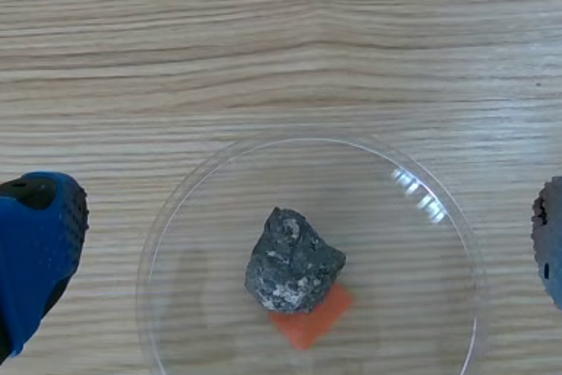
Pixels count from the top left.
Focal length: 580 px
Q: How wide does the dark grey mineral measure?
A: 24 millimetres
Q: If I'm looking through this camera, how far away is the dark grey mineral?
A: 156 millimetres
